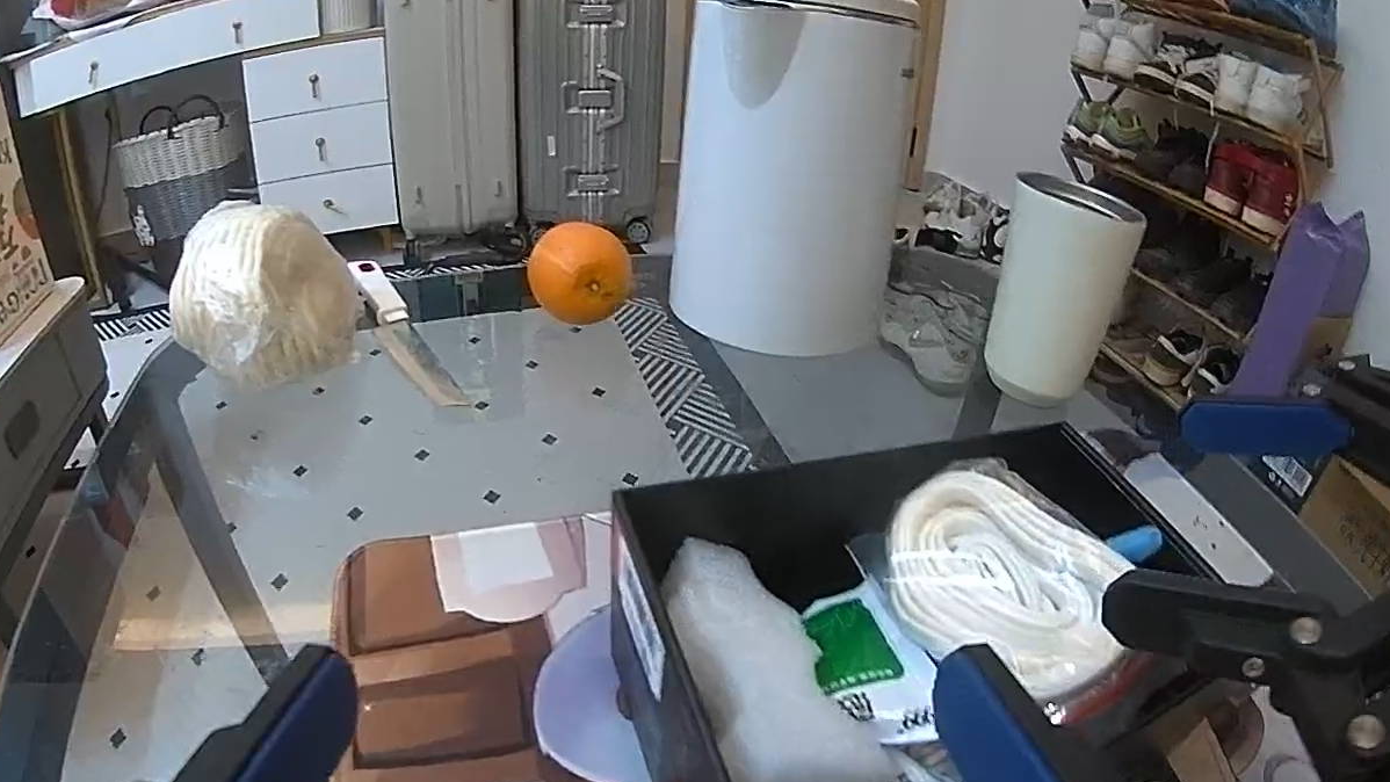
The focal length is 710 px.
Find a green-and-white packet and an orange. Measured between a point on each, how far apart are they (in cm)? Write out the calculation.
Green-and-white packet: pixel (856, 651), depth ≈ 19.6 cm
Orange: pixel (580, 270), depth ≈ 41.1 cm
Offset across the image ≈ 19.2 cm
Depth offset = 41.1 - 19.6 = 21.5 cm
Distance = √(offset across the image² + depth offset²) = √(19.2² + 21.5²) = 28.8 cm
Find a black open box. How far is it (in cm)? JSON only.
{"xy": [653, 605], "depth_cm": 16.9}
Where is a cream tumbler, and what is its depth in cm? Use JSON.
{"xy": [1059, 297], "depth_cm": 35.3}
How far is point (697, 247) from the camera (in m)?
0.429
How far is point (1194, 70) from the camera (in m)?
1.011
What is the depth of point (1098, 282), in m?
0.337
